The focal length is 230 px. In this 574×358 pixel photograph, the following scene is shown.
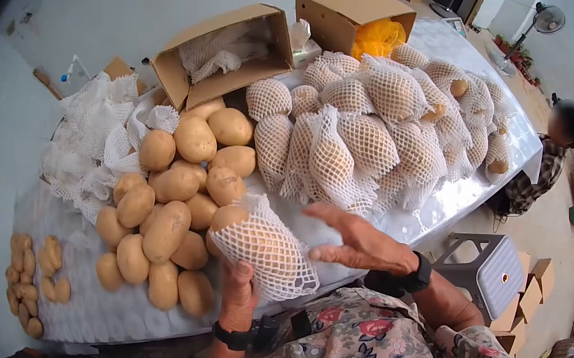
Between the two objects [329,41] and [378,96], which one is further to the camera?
[329,41]

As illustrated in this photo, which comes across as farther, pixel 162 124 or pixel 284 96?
pixel 284 96

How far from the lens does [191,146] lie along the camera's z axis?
1.329 feet

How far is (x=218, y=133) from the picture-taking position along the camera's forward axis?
1.478ft

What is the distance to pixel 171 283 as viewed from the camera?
371 millimetres

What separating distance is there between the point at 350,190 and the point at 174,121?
358 mm

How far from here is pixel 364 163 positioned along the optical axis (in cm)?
36.6

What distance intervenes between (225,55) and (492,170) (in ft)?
2.342

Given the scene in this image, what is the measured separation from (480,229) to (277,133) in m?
1.416

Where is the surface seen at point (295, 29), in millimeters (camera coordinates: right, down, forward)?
(18, -417, 535)

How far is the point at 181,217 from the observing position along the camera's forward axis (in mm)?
360

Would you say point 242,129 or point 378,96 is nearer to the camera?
point 378,96

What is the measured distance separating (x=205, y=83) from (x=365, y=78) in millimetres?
387

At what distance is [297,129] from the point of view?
1.397ft

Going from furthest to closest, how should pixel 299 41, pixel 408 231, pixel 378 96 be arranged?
pixel 299 41, pixel 408 231, pixel 378 96

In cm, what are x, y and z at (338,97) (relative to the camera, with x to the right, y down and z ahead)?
(9.1, -15.1, 39.2)

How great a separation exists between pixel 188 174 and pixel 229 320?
247mm

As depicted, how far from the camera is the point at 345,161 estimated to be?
0.359 metres

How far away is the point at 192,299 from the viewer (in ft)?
1.134

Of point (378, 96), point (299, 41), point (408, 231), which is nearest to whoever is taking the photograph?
point (378, 96)

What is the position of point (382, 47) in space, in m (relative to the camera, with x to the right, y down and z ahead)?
(0.248, -0.361, 0.504)

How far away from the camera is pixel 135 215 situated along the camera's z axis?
0.341 meters

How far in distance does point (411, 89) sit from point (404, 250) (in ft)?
0.874
